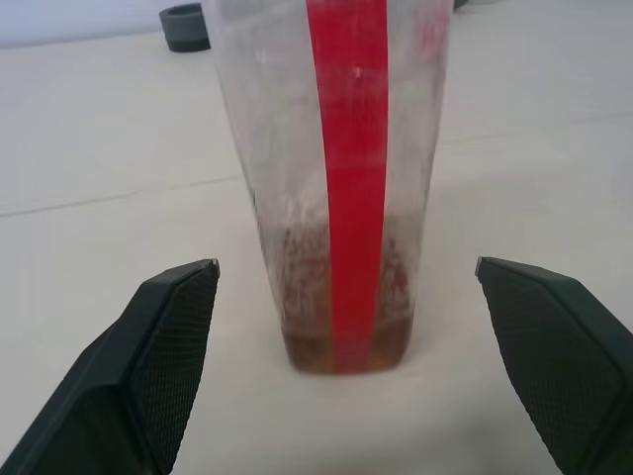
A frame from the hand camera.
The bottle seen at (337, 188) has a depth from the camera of 84 mm.
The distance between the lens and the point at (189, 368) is 79 mm.
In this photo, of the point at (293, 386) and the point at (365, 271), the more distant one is the point at (293, 386).
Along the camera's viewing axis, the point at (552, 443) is 71 mm out.
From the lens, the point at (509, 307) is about 86 mm away.
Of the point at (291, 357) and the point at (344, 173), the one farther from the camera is the point at (291, 357).
